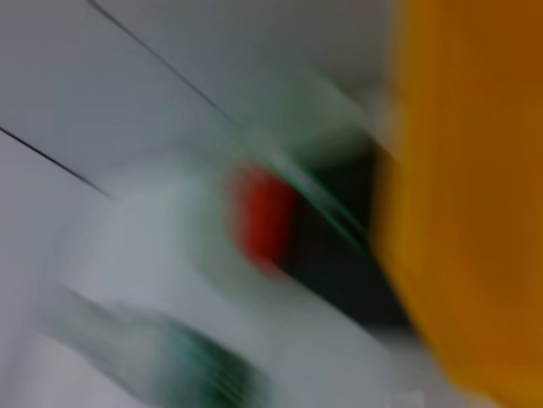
Q1. Compute the depth of the point at column 165, row 275 in camera coordinates. (in m)
A1. Close to 0.634 m.

Q2. Camera-to-point at column 16, row 40 range? (in m)
A2. 0.602 m from the camera.

Q3. For my depth test, please say which of the point at column 523, row 344 and the point at column 253, row 31 is the farther object.
A3. The point at column 253, row 31 is more distant.

